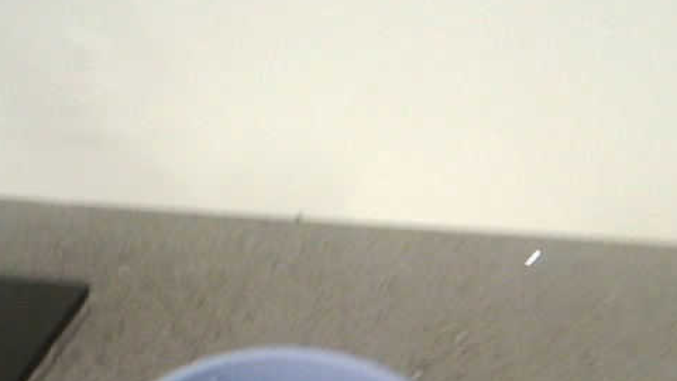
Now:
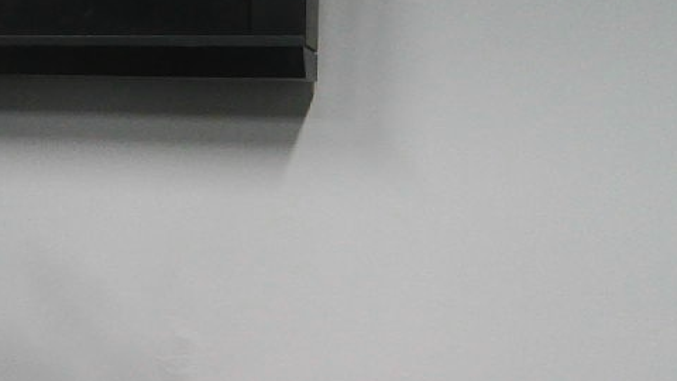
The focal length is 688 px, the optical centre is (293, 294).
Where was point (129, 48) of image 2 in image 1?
out of view
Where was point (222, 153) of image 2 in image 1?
out of view
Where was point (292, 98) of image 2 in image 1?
out of view
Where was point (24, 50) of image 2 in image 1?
out of view
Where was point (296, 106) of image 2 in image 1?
out of view
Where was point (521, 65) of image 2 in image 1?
out of view
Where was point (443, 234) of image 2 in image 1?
out of view
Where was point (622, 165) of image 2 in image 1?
out of view
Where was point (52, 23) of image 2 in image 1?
out of view
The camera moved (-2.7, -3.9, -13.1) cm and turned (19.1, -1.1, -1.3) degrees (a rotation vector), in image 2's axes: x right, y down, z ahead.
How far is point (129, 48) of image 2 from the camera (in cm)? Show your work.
In image 1: out of view, so can't triangulate
Depth ≈ 47.6 cm
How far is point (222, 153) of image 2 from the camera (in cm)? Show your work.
In image 1: out of view, so can't triangulate
Depth ≈ 54.8 cm
